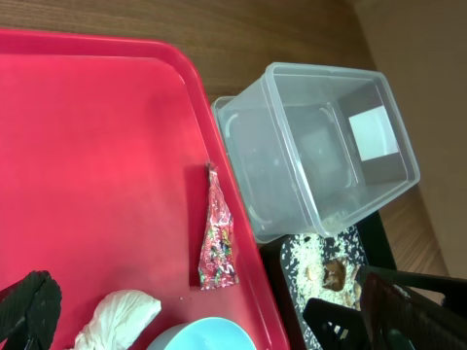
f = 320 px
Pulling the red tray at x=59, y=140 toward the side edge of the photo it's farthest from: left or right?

right

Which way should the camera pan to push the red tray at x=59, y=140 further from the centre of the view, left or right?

right

